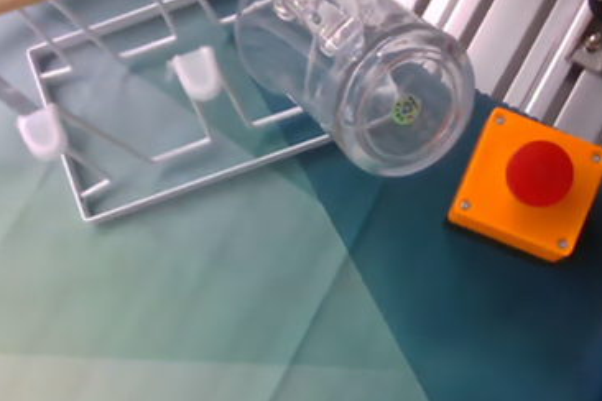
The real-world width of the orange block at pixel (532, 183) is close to 8 centimeters.
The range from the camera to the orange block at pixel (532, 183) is 44 centimeters.
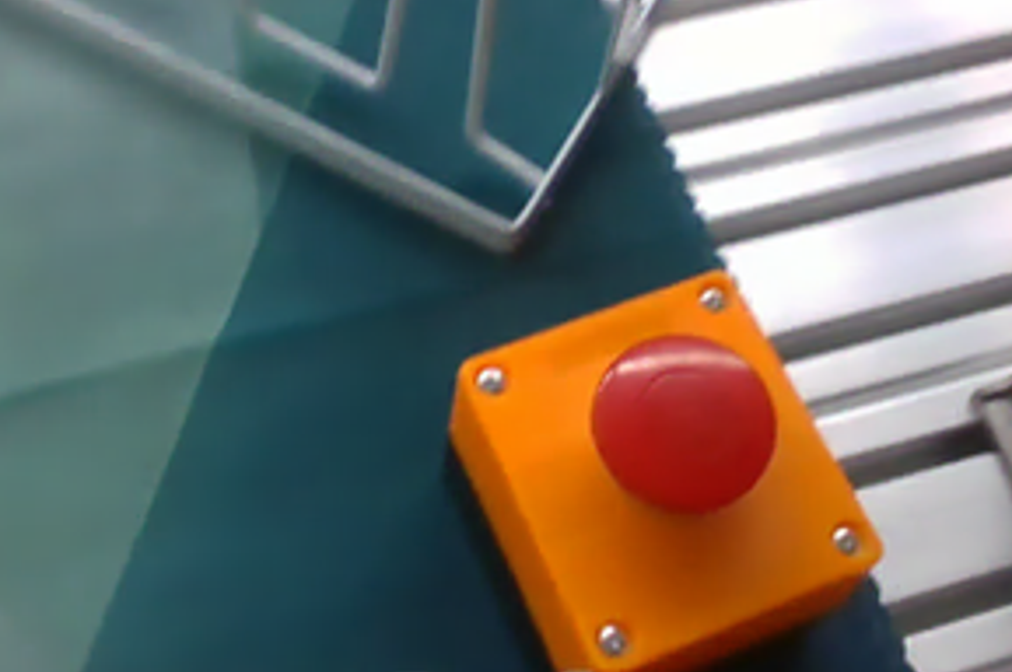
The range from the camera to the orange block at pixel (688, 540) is 34 centimeters.
